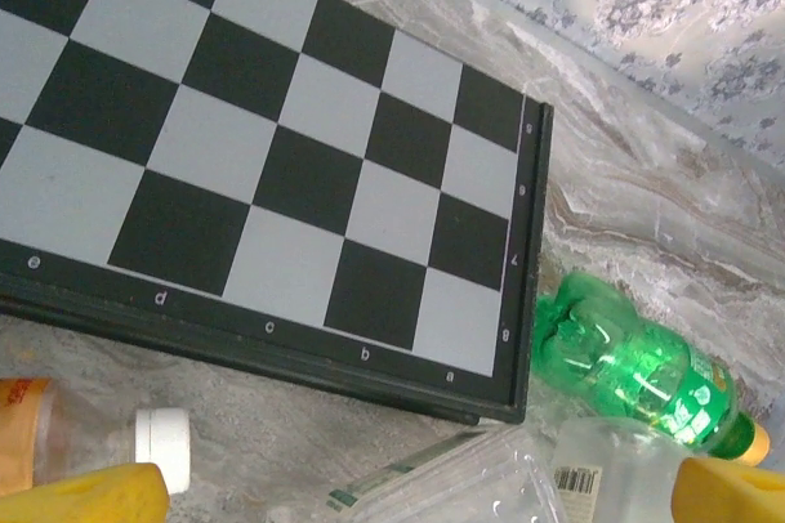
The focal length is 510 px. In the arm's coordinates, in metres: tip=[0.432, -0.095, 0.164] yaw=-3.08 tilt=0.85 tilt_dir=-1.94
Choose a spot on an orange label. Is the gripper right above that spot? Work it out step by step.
Orange label: at (17, 434)
Where the gripper would land: (271, 471)
Gap right in the image ≈ -0.081 m
Gap up in the image ≈ 0.012 m
Image right, in the arm's axes = (cos(yaw), sin(yaw)) = (cos(-3.08), sin(-3.08)) = (-0.998, -0.062)
Image up, in the arm's axes = (-sin(yaw), cos(yaw)) = (0.062, -0.998)
Move = gap right · image right + gap up · image up = -0.081 · (-0.998, -0.062) + 0.012 · (0.062, -0.998) = (0.082, -0.007) m
Target = tip + move = (0.432, -0.095) + (0.082, -0.007) = (0.514, -0.102) m
Distance to move = √(0.082² + (-0.007)²) = 0.082 m
Lined up (within 0.02 m)? 0.082 ≥ 0.02, so no
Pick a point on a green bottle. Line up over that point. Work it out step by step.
Green bottle: at (636, 378)
Where the gripper would land: (271, 471)
Gap right in the image ≈ 0.163 m
Gap up in the image ≈ 0.044 m
Image right, in the arm's axes = (cos(yaw), sin(yaw)) = (cos(-3.08), sin(-3.08)) = (-0.998, -0.062)
Image up, in the arm's axes = (-sin(yaw), cos(yaw)) = (0.062, -0.998)
Move = gap right · image right + gap up · image up = 0.163 · (-0.998, -0.062) + 0.044 · (0.062, -0.998) = (-0.160, -0.054) m
Target = tip + move = (0.432, -0.095) + (-0.160, -0.054) = (0.272, -0.149) m
Distance to move = √((-0.160)² + (-0.054)²) = 0.169 m
Lined up before moving (within 0.02 m)? 0.169 ≥ 0.02, so no
